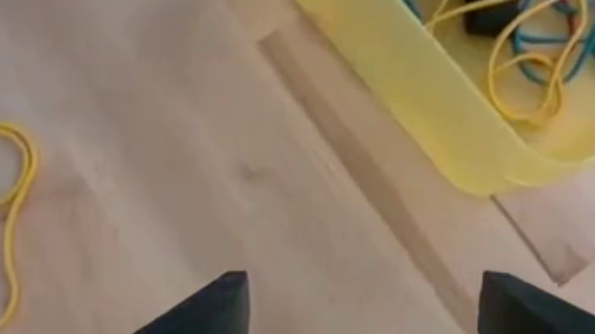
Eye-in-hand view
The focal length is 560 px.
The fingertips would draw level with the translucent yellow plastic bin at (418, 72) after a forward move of 0.10 m.
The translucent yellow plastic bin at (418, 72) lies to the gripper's right.
